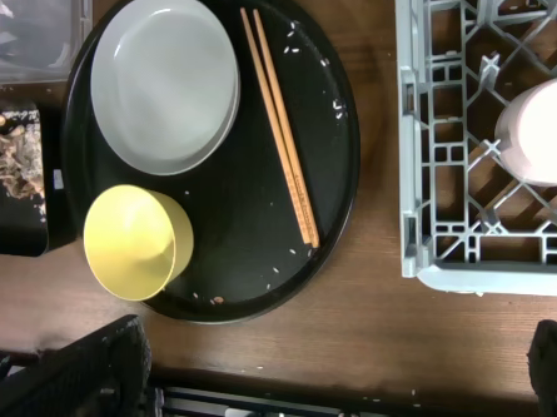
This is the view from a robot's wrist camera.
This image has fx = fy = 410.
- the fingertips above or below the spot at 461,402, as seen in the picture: above
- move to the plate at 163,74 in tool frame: left 7.6 in / up 0.1 in / forward 15.1 in
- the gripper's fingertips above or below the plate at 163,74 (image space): below
